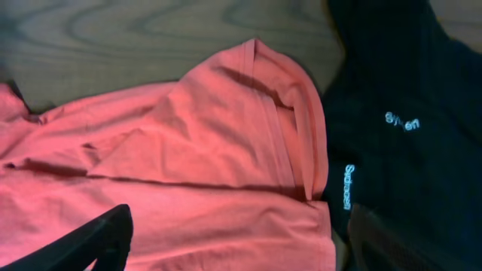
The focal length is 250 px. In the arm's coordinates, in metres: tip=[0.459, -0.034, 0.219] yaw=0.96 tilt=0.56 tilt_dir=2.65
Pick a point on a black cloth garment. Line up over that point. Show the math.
Black cloth garment: at (402, 98)
Going straight down, the gripper lands at: (252, 182)
Offset right in the image ≈ 0.181 m
Offset up in the image ≈ 0.104 m
Image right, in the arm's axes = (cos(yaw), sin(yaw)) = (cos(0.96), sin(0.96)) = (0.574, 0.819)
Image up, in the arm's axes = (-sin(yaw), cos(yaw)) = (-0.819, 0.574)
Move = offset right * image right + offset up * image up = 0.181 * (0.574, 0.819) + 0.104 * (-0.819, 0.574) = (0.019, 0.208) m
New position = tip + move = (0.459, -0.034) + (0.019, 0.208) = (0.478, 0.174) m
Length of the move = sqrt(0.019^2 + 0.208^2) = 0.209 m
Already lined up (within 0.02 m)? 0.209 >= 0.02, so no
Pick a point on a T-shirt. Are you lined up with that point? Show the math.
T-shirt: at (198, 149)
Going straight down, the gripper lands at: (252, 182)
Offset right in the image ≈ -0.072 m
Offset up in the image ≈ 0.044 m
Image right, in the arm's axes = (cos(yaw), sin(yaw)) = (cos(0.96), sin(0.96)) = (0.574, 0.819)
Image up, in the arm's axes = (-sin(yaw), cos(yaw)) = (-0.819, 0.574)
Move = offset right * image right + offset up * image up = -0.072 * (0.574, 0.819) + 0.044 * (-0.819, 0.574) = (-0.077, -0.034) m
New position = tip + move = (0.459, -0.034) + (-0.077, -0.034) = (0.382, -0.068) m
Length of the move = sqrt((-0.077)^2 + (-0.034)^2) = 0.084 m
Lined up (within 0.02 m)? 0.084 >= 0.02, so no
